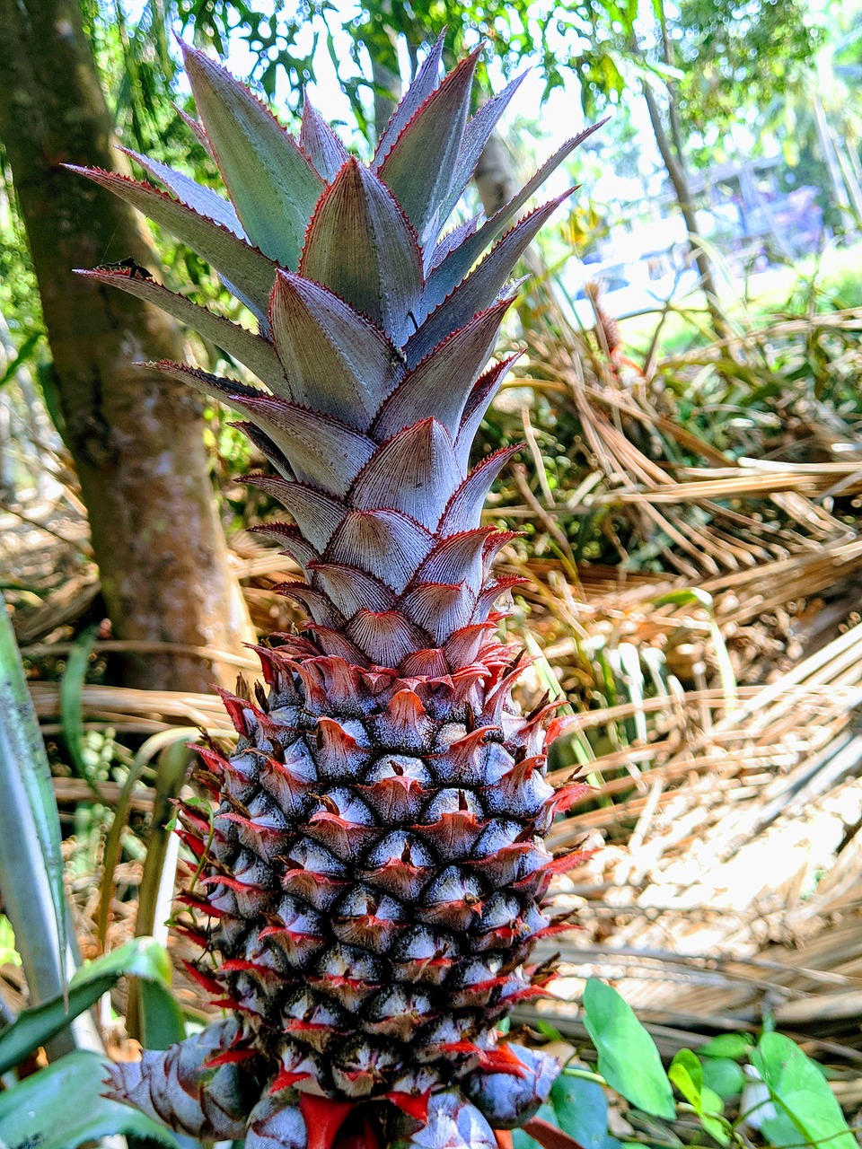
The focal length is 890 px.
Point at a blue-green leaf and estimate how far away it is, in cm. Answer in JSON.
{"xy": [627, 1051], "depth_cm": 28.4}
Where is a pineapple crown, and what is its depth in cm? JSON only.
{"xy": [359, 348], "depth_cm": 25.4}
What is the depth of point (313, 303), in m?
0.240
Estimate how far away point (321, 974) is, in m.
0.234
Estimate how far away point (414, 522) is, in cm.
25.7
